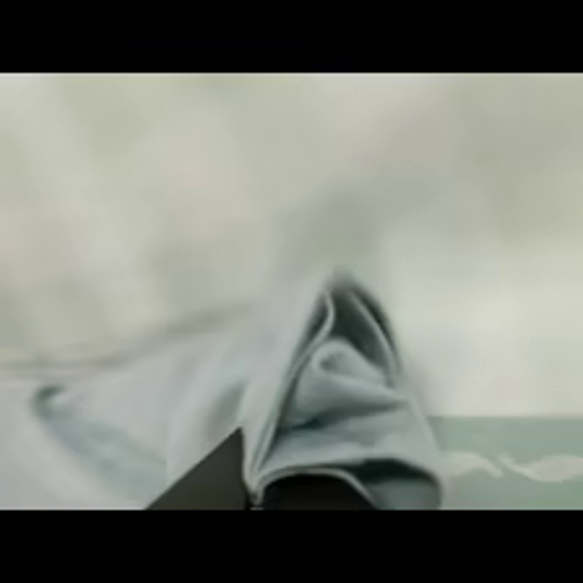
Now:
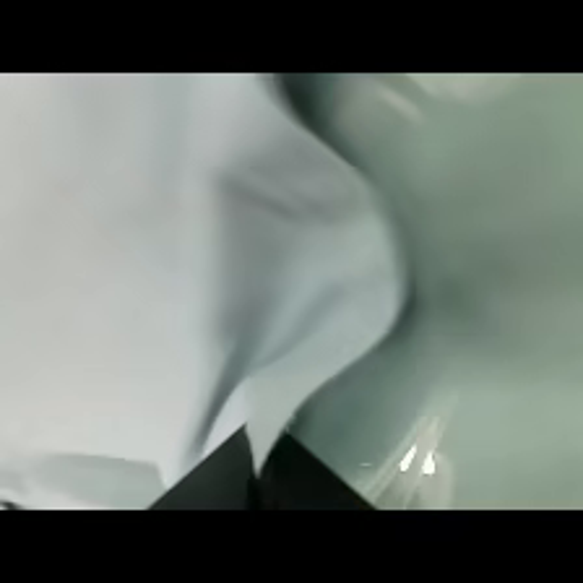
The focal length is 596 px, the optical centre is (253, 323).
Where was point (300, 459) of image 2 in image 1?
on the gripper
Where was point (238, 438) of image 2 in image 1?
on the gripper
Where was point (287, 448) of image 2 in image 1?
on the gripper
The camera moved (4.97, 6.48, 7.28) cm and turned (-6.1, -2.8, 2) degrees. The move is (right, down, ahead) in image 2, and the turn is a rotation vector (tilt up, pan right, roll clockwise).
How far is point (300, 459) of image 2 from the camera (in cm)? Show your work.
Match in image 1: it moves with the camera, so can't triangulate
Estimated depth ≈ 16.0 cm
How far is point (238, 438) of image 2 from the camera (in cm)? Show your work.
Match in image 1: it moves with the camera, so can't triangulate
Estimated depth ≈ 17.7 cm
